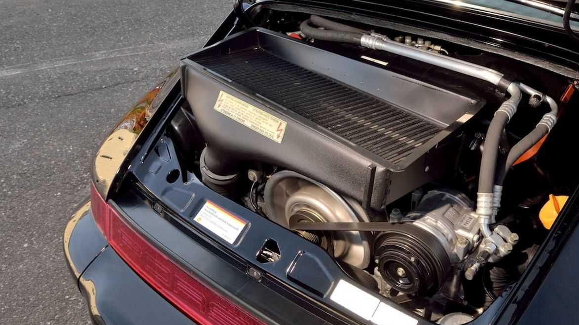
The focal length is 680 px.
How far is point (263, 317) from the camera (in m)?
1.513
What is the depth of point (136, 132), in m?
1.921
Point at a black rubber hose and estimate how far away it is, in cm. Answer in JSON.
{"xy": [491, 152], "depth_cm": 154.6}
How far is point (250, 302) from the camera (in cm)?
154.0
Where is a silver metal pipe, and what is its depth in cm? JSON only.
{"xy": [433, 59], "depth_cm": 183.1}
